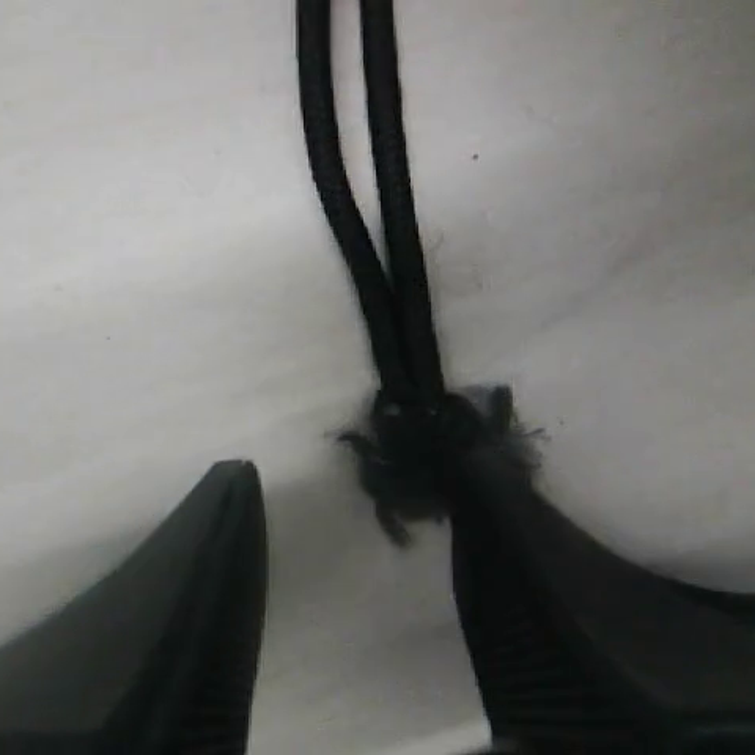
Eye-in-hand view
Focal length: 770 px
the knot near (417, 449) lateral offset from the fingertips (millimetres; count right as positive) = 12
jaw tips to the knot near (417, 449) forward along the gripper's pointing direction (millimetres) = 46
